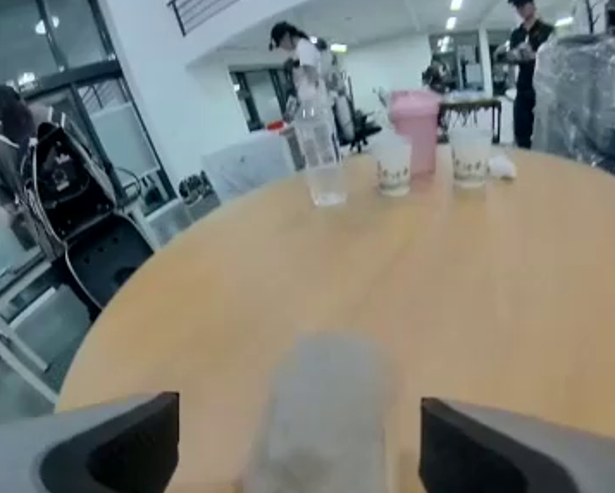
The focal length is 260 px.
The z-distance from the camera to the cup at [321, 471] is 4.7 inches.
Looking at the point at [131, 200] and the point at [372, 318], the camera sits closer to the point at [372, 318].
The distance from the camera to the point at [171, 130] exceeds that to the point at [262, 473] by 148.0 inches.
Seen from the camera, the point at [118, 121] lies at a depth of 130.4 inches.
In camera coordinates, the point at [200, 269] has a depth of 15.1 inches.
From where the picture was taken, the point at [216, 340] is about 9.7 inches away.
